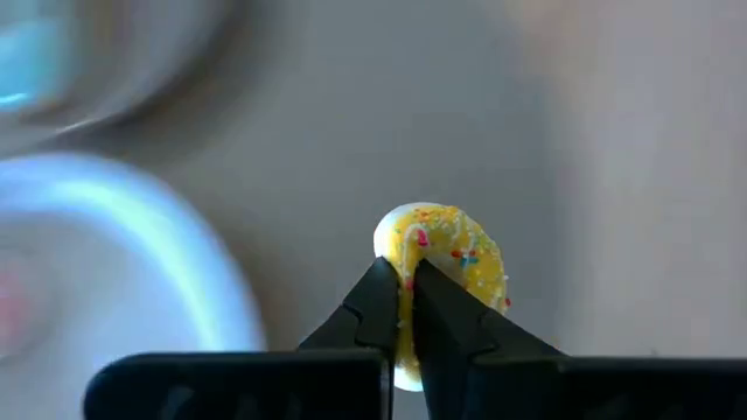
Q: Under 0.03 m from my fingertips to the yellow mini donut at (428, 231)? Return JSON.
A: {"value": true}
